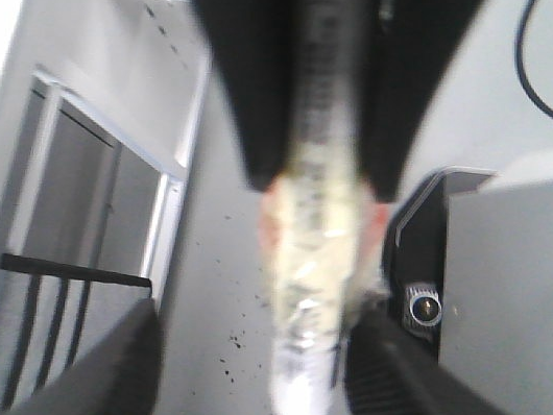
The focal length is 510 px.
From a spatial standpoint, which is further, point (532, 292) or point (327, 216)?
point (532, 292)

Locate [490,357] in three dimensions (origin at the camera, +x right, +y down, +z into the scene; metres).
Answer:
(0.264, 0.184, 0.658)

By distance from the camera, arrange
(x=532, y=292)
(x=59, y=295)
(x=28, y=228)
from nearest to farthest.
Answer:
(x=28, y=228) → (x=59, y=295) → (x=532, y=292)

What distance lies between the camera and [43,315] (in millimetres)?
396

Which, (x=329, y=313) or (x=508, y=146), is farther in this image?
(x=508, y=146)

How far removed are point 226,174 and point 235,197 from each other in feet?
0.178

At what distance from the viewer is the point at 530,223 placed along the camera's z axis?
2.082ft

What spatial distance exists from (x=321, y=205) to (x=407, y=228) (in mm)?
857

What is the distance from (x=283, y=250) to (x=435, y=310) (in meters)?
0.772

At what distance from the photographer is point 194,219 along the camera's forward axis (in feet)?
3.501

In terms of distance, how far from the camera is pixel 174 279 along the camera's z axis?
1.043 metres

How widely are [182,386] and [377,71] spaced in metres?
1.011

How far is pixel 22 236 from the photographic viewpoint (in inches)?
14.51

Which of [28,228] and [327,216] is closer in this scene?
[327,216]

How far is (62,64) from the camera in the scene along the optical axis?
370mm

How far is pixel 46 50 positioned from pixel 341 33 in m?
0.332

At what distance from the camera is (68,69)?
14.92 inches

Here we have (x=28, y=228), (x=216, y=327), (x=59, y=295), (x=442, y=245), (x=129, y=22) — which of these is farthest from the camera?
(x=216, y=327)

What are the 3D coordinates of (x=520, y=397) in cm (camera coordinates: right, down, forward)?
(26.4, 20.6, 58.4)

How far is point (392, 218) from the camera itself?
0.978 meters

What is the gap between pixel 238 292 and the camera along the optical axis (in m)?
1.024

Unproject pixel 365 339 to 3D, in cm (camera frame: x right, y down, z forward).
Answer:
(1.7, 2.6, 10.2)
